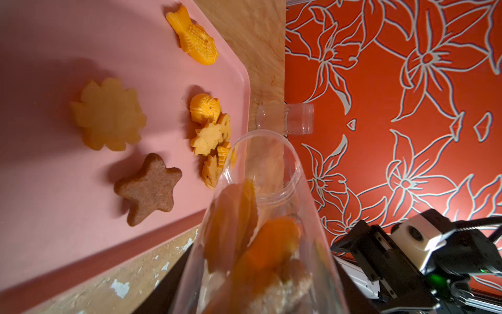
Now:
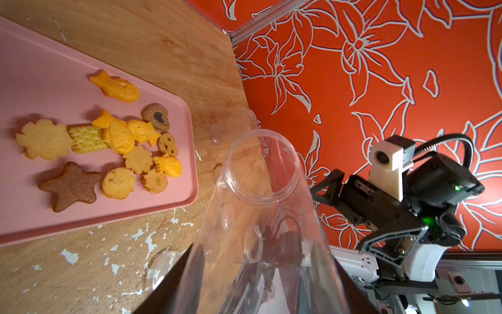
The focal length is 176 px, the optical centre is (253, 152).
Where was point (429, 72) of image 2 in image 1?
[486, 114]
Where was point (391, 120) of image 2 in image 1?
[427, 150]
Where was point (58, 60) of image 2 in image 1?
out of view
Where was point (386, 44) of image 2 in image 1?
[456, 69]
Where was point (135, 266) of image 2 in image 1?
hidden
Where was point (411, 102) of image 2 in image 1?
[455, 139]
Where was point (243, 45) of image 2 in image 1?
[295, 10]
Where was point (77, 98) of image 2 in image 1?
[147, 44]
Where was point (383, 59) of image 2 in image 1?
[446, 84]
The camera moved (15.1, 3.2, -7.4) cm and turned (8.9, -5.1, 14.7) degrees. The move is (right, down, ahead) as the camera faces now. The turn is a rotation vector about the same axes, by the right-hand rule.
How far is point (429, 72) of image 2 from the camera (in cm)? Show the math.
Match in image 1: (486, 114)
Lens distortion: small, but non-square pixels can throw off triangulation
Depth by eye ≈ 57.9 cm
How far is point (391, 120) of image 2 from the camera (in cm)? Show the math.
Match in image 1: (427, 150)
Lens distortion: small
Without the rotation = (427, 150) rotated by (-8.9, 5.1, -14.7) degrees = (455, 128)
Shift in x = 455 - 391 = 64 px
Pixels from centre = 455 - 253 = 202 px
Depth = (focal length · move right - pixels from centre · move ahead) / shift = (176 · 15.1 - 202 · (-7.4)) / 64 = (2657.6 - (-1494.8)) / 64 = 4152.4 / 64 = 64.9 cm
